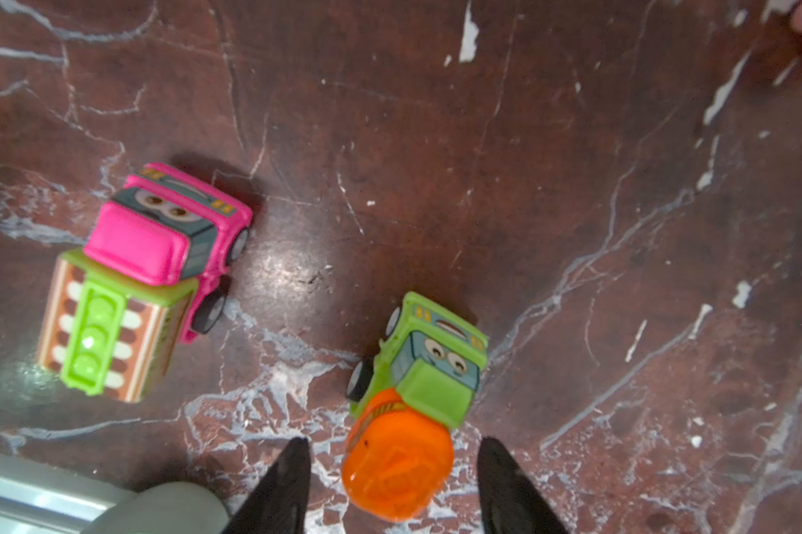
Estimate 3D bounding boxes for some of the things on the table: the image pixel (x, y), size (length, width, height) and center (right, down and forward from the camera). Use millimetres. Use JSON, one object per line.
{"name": "pink toy truck", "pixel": [147, 276], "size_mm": [49, 29, 34], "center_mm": [-64, 2, 90]}
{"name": "green and orange toy truck", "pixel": [423, 380], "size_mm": [46, 28, 37], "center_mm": [2, 33, 102]}

